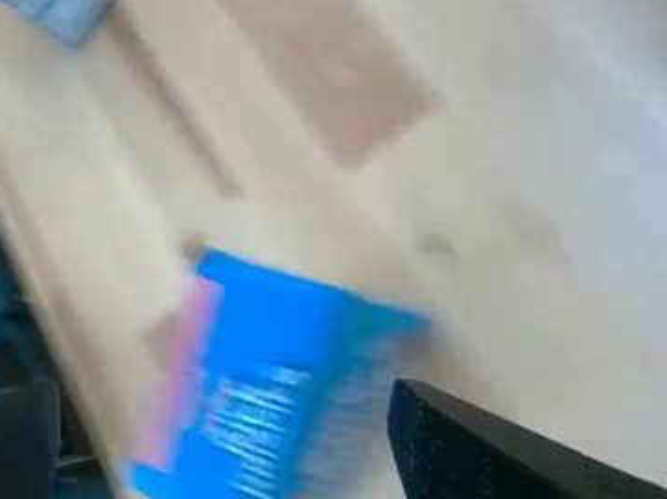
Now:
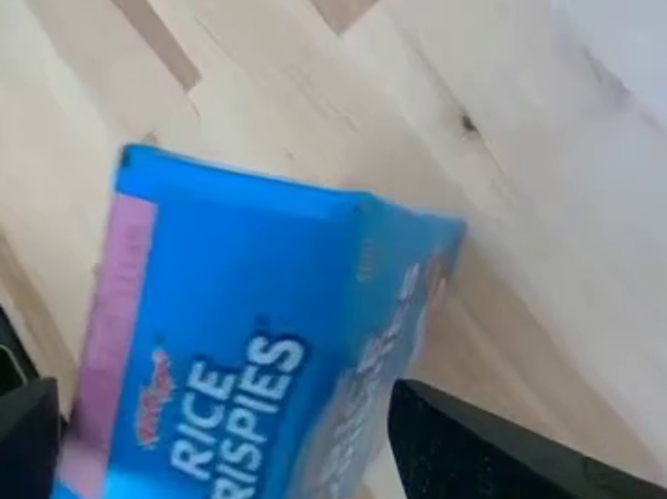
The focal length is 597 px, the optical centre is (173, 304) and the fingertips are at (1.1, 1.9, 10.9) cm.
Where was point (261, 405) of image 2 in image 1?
[283, 409]
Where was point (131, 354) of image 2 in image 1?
[199, 374]
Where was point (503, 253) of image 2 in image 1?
[460, 340]
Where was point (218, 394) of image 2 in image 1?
[254, 401]
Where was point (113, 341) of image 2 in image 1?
[188, 366]
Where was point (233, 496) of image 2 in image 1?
[261, 467]
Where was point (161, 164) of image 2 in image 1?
[228, 263]
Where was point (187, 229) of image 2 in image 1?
[242, 302]
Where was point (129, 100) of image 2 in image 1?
[185, 204]
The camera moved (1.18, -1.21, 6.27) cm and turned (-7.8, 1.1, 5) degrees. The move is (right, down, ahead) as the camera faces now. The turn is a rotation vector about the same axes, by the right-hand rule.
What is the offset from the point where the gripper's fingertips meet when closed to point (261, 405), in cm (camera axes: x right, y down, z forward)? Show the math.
In image 1: (283, 409)
Lens distortion: small
Without the rotation = (283, 409) rotated by (7.8, -1.1, -5) degrees = (275, 317)
Shift in y = 317 − 405 = -88 px
Pixels from centre = 317 − 304 = 13 px
Depth = (focal length × move down − pixels from centre × move ahead) ÷ shift = (597 × (-1.21) − 13 × 6.27) ÷ (-88) = (-722.37 − 81.51) ÷ (-88) = -803.88 ÷ (-88) = 9.1 cm
Right of the camera = (x − centre x) × depth ÷ focal length = (261 − 173) × 9.1 ÷ 597 = 1.3 cm
Down from the camera = (y − centre y) × depth ÷ focal length = (405 − 304) × 9.1 ÷ 597 = 1.5 cm
Offset = (right, down, depth) − fingertips = (1.3, 1.5, 9.1) − (1.1, 1.9, 10.9) = (0.2, -0.4, -1.8) cm
Would closing now pinch that exact spot? yes
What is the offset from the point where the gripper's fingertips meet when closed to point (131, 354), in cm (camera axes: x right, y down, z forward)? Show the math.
In image 1: (199, 374)
Lens distortion: small
Without the rotation = (199, 374) rotated by (7.8, -1.1, -5) degrees = (190, 290)
Shift in y = 290 − 354 = -64 px
Pixels from centre = 290 − 304 = -14 px
Depth = (focal length × move down − pixels from centre × move ahead) ÷ shift = (597 × (-1.21) − (-14) × 6.27) ÷ (-64) = (-722.37 − (-87.78)) ÷ (-64) = -634.59 ÷ (-64) = 9.9 cm
Right of the camera = (x − centre x) × depth ÷ focal length = (131 − 173) × 9.9 ÷ 597 = -0.7 cm
Down from the camera = (y − centre y) × depth ÷ focal length = (354 − 304) × 9.9 ÷ 597 = 0.8 cm
Offset = (right, down, depth) − fingertips = (-0.7, 0.8, 9.9) − (1.1, 1.9, 10.9) = (-1.8, -1.1, -1.0) cm
Would closing now pinch that exact spot? maybe
